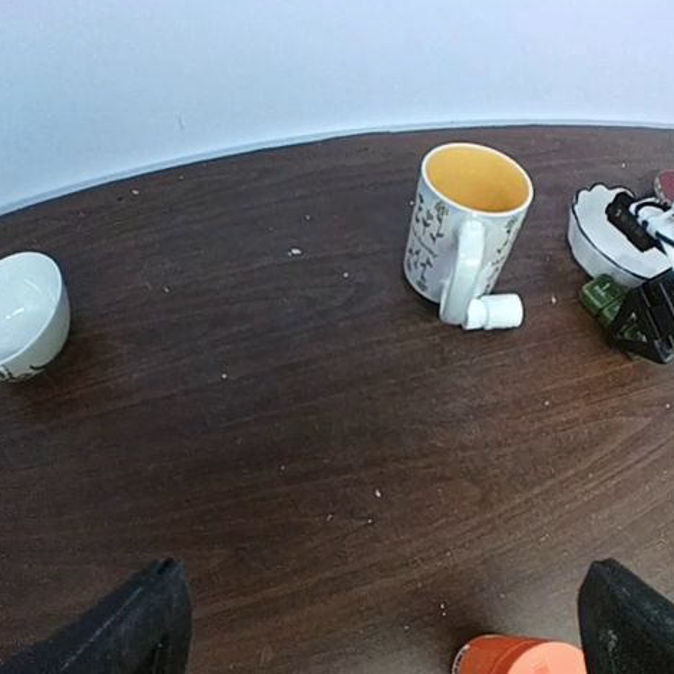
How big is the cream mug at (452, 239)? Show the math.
Physical size ≈ 13.9 cm
Edge pixels: (429, 298), (490, 148)
Apparent size = √((490 − 429)² + (298 − 148)²) = 162 px
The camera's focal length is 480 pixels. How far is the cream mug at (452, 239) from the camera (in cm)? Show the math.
Distance from the camera = focal length × physical size ÷ apparent size = 480 × 13.9 ÷ 162 = 41.2 cm
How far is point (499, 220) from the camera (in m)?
0.33
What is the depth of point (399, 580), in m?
0.30
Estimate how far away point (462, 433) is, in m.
0.37
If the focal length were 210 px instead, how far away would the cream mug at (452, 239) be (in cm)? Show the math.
Distance from the camera = focal length × physical size ÷ apparent size = 210 × 13.9 ÷ 162 = 18.0 cm
